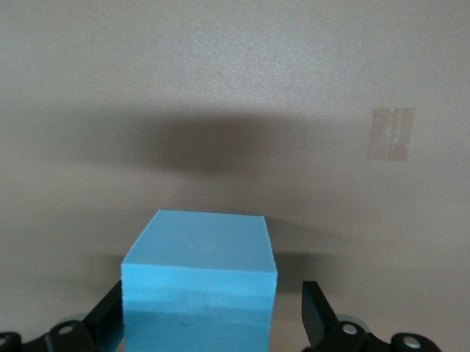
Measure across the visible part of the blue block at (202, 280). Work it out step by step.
Actual size ≈ 6.0 cm
Edge pixels: (122, 280), (276, 280)
Apparent size = 276 - 122 = 154 px
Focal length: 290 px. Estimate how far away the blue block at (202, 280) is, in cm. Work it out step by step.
Depth = focal length * actual size / apparent size = 290 * 6.0 / 154 = 11.3 cm
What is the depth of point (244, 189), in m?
0.160
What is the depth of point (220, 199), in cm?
16.1
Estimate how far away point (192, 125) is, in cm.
15.0
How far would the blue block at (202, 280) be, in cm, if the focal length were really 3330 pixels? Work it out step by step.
Depth = focal length * actual size / apparent size = 3330 * 6.0 / 154 = 129.7 cm
